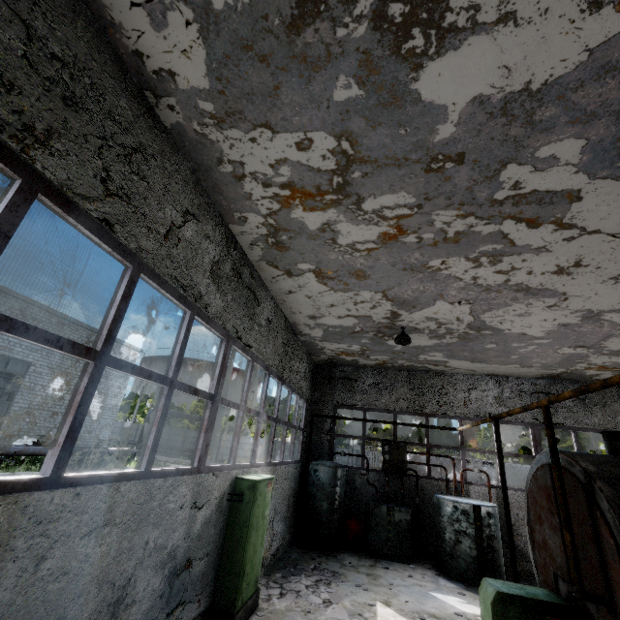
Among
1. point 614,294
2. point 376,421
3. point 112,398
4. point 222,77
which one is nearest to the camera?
point 222,77

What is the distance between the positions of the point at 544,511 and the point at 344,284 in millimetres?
6379

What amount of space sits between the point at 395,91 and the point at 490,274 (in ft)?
14.6

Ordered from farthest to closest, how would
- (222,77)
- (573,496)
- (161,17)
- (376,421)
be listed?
(376,421)
(573,496)
(222,77)
(161,17)

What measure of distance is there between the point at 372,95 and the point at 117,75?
2811 mm

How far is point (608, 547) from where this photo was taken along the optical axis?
15.3 feet

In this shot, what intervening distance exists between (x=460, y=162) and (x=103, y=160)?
14.1 ft

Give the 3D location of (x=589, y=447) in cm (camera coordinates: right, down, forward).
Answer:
(3026, 1484, 3356)

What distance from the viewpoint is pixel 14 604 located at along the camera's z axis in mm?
2533

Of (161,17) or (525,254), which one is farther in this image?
(525,254)

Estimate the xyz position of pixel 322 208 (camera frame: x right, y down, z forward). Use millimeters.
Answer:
(205, -1712, 5242)

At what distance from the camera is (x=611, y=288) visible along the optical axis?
6406 mm

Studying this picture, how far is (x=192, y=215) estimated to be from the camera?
15.7 ft

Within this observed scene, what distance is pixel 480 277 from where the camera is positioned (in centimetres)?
659

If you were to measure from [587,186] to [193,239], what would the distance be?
570cm

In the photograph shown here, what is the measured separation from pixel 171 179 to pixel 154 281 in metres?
1.46

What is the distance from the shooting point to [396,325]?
31.2 ft

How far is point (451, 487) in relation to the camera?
1194 centimetres

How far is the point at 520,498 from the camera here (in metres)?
11.4

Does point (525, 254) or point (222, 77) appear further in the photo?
point (525, 254)

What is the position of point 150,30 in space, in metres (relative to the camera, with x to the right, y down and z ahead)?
(-1.63, -2.86, 3.17)

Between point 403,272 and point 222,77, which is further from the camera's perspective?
point 403,272

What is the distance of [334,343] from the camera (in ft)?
38.5
